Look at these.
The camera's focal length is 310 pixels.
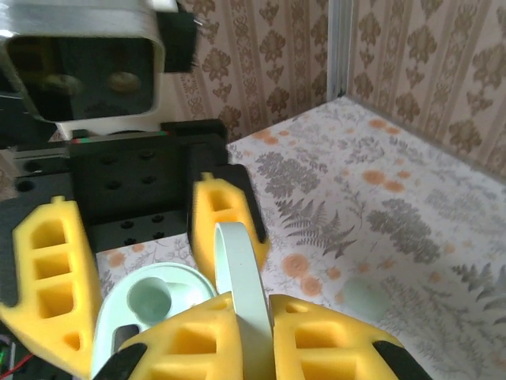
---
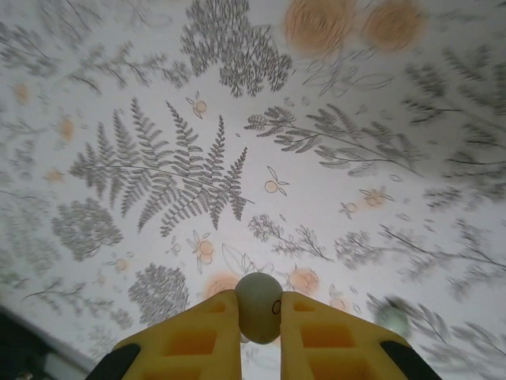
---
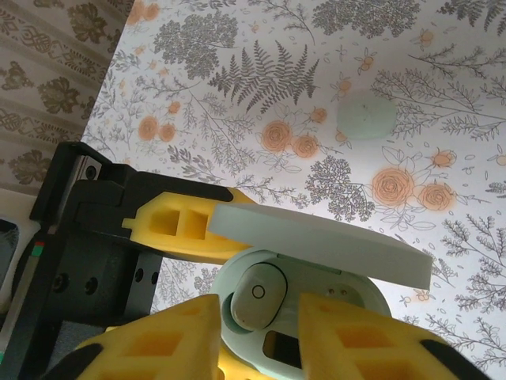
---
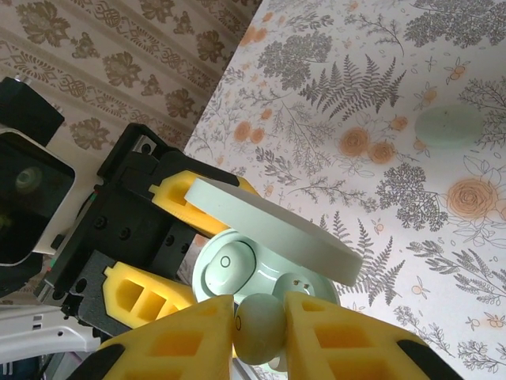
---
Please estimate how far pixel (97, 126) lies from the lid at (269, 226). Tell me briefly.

approx 635 millimetres

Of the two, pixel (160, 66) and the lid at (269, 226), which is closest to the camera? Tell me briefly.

The lid at (269, 226).

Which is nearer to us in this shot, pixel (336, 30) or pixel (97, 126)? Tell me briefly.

Pixel (336, 30) is nearer the lens.

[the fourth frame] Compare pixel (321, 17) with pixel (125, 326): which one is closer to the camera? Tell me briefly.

Pixel (125, 326) is closer.

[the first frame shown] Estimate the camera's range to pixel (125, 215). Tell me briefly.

Somewhere near 160 millimetres.

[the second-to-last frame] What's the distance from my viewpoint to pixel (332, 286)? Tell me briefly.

That's 95 millimetres.

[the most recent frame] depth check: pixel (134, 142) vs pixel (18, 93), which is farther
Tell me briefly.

Pixel (134, 142) is the farther one.

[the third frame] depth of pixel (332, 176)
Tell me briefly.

Roughly 351 millimetres.

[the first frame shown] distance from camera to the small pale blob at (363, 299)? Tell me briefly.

Around 417 millimetres.

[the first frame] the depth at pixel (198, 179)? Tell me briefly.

I'd estimate 137 millimetres.

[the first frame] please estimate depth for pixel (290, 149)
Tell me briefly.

That's 678 millimetres.

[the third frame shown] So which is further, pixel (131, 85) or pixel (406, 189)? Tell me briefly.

It would be pixel (131, 85).

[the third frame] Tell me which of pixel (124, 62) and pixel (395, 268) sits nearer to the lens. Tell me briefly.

Pixel (395, 268) is closer.

